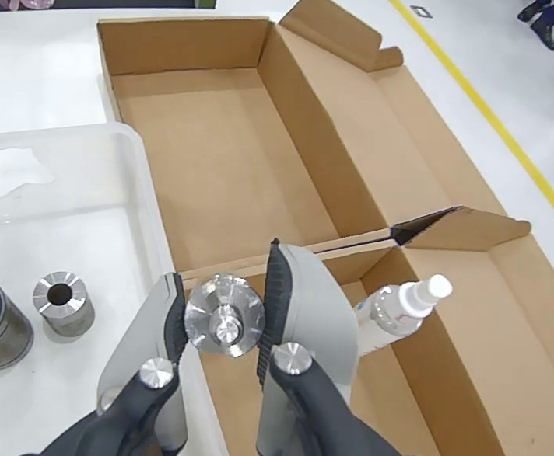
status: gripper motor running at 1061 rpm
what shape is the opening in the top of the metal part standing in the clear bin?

it's a round hole.

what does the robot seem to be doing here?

it looks like it's moving metal parts between a plastic bin and a cardboard box.

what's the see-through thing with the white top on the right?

it's a clear plastic bottle with a white cap.

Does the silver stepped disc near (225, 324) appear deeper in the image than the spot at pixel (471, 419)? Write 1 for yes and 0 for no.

0

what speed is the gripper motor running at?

it's running at 1061 rpm.

